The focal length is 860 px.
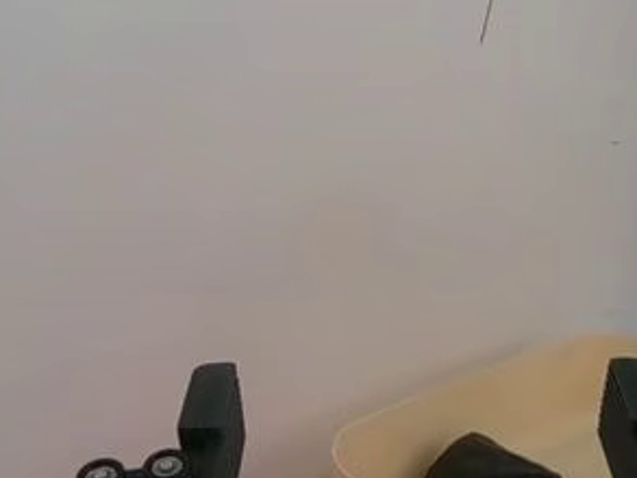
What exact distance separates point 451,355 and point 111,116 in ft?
1.095

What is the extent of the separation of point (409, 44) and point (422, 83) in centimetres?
2.8

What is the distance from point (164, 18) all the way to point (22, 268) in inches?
5.25

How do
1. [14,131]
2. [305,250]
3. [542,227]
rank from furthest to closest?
[542,227]
[305,250]
[14,131]

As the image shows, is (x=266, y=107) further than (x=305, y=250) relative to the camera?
No

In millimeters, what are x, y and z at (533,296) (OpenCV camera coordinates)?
(182, 49, 709)

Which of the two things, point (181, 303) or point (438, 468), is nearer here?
point (181, 303)

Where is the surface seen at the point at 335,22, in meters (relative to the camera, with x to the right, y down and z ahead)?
(0.011, -0.120, 0.494)

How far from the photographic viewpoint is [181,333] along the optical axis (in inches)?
18.53

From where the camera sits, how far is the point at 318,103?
501mm

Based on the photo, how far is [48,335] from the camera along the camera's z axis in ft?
1.376

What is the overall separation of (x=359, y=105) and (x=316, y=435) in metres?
0.215

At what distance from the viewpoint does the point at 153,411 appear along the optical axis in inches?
18.49

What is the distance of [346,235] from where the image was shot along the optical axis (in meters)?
0.541

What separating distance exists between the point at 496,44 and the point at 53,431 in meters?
0.381

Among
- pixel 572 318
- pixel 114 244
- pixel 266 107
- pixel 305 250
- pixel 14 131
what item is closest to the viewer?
pixel 14 131

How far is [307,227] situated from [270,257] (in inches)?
1.20

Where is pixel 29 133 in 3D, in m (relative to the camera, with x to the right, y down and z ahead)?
(-0.124, -0.045, 0.393)

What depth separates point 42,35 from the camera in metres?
0.388

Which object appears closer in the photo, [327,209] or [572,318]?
[327,209]

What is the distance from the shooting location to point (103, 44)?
0.406 metres

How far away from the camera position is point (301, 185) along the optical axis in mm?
506

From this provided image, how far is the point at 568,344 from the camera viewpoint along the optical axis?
2.193 feet
